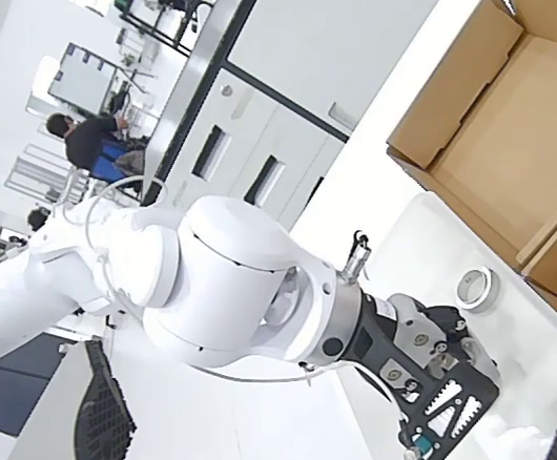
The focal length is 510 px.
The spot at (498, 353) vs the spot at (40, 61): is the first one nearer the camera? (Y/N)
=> Y
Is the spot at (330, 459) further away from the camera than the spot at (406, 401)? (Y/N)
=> Y
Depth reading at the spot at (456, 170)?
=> roughly 61.7 cm
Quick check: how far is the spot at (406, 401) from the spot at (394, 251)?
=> roughly 36.5 cm
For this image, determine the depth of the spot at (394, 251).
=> roughly 66.4 cm
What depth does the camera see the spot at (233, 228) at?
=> roughly 32.2 cm
